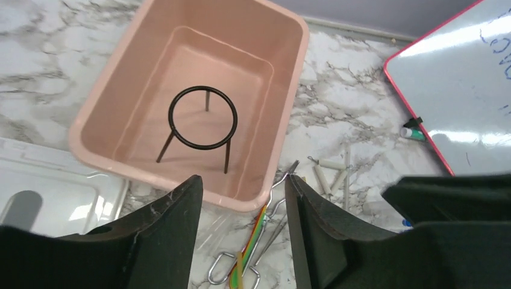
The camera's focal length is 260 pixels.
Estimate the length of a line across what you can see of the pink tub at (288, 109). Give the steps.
True size ≈ 21.3 cm
Edges: (107, 64), (289, 116)
Apparent size = sqrt((289 - 107)^2 + (116 - 64)^2) = 189 px
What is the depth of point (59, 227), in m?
0.333
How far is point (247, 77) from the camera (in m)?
0.486
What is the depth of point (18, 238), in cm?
3.5
